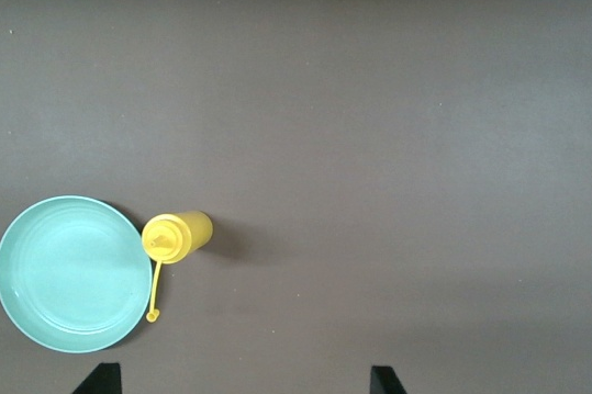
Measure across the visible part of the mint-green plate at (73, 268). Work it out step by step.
Real span ≈ 19.6 cm
Opposite edges: (73, 197), (73, 351)
Apparent span = 351 − 197 = 154 px
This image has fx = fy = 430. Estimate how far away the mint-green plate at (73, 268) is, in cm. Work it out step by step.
Depth = focal length × real span ÷ apparent span = 430 × 19.6 ÷ 154 = 54.7 cm
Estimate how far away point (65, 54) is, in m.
0.530
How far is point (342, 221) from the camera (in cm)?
53.6
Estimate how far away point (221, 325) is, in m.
0.551
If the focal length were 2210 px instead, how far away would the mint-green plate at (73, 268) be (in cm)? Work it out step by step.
Depth = focal length × real span ÷ apparent span = 2210 × 19.6 ÷ 154 = 281.3 cm
